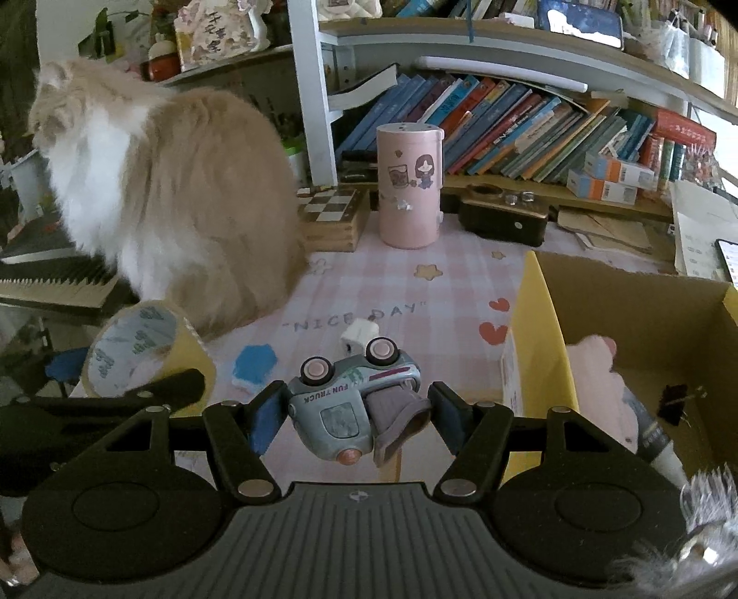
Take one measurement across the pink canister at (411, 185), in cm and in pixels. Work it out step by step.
Physical span ~ 8.4 cm
Opposite edges: (377, 185), (442, 185)
Span in the image = 442 - 377 = 65 px
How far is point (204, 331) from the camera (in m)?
0.34
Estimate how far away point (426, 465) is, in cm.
22.7
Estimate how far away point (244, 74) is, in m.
0.64
